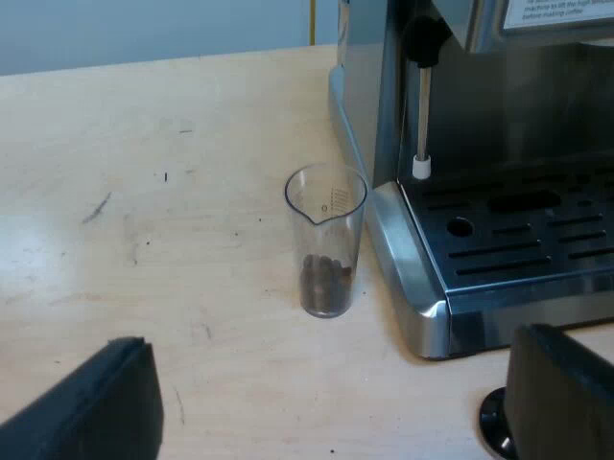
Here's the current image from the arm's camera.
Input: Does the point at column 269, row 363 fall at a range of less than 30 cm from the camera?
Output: No
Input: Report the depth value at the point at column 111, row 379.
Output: ~9.7 cm
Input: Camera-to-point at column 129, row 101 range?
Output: ~61.5 cm
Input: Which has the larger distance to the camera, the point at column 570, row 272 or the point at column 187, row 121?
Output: The point at column 187, row 121
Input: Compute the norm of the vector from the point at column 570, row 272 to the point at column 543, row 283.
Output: ~2.1 cm
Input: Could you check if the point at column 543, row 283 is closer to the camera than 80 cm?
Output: Yes
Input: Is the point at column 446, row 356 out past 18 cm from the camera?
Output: Yes
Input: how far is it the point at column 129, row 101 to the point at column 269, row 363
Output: ~35.4 cm
